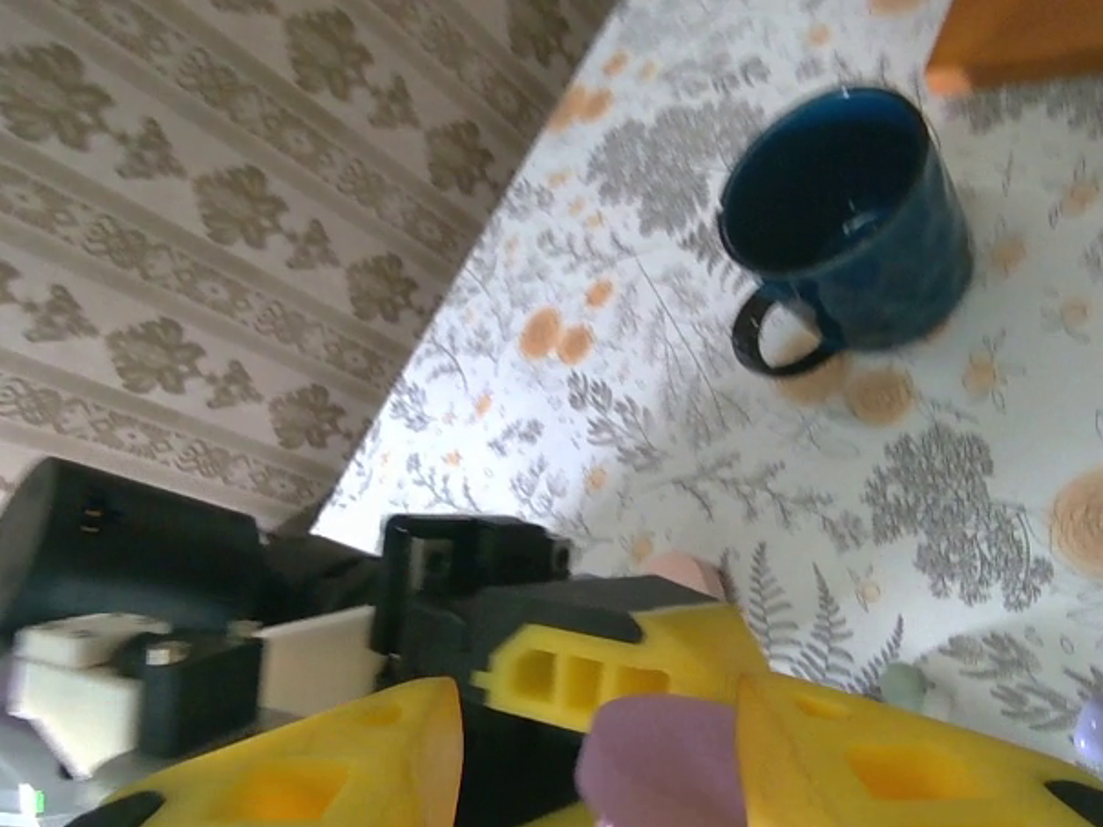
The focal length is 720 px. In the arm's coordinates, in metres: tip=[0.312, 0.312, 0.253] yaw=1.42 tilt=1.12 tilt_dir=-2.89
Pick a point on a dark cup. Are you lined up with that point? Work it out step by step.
Dark cup: at (842, 210)
Where the gripper would land, going straight down: (683, 727)
Error right in the picture: about 0.008 m
Error up in the picture: about 0.256 m
Picture right, in the arm's axes = (cos(yaw), sin(yaw)) = (cos(1.42), sin(1.42)) = (0.150, 0.989)
Picture up, in the arm's axes = (-sin(yaw), cos(yaw)) = (-0.989, 0.150)
Move = error right * picture right + error up * picture up = 0.008 * (0.150, 0.989) + 0.256 * (-0.989, 0.150) = (-0.252, 0.046) m
Target = tip + move = (0.312, 0.312) + (-0.252, 0.046) = (0.060, 0.358) m
Length of the move = sqrt((-0.252)^2 + 0.046^2) = 0.256 m
Lined up (within 0.02 m)? 0.256 >= 0.02, so no
